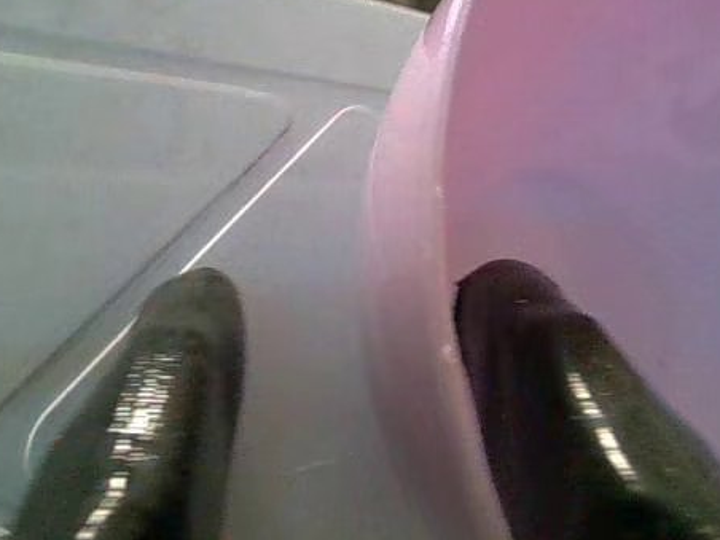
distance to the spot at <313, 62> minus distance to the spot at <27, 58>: 32 mm
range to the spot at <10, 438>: 72 mm
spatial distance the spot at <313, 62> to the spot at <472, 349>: 69 mm
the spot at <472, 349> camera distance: 83 mm
